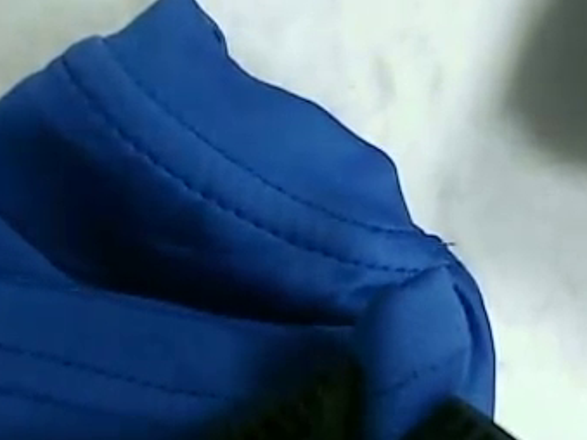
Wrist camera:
Operator: For the surface at (129,160) and the surface at (567,40), whose distance to the camera is larger? Answer in JSON.
Robot: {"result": "surface at (567,40)"}
Operator: Does the surface at (452,61) fall at a range of less than 400 mm from the camera? Answer in JSON.
Robot: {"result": true}
Operator: Guess how far the surface at (324,226) is from the lens. In millimetres, please. No need to be exact. Answer in JSON.
Robot: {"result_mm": 141}
Operator: What is the distance between the camera and the surface at (170,357) (millimetres)? No need to be exact. Answer in JSON.
Robot: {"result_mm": 136}
Operator: Range to the surface at (293,182) (millimetres)? No need to be exact. Answer in JSON.
Robot: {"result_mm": 143}
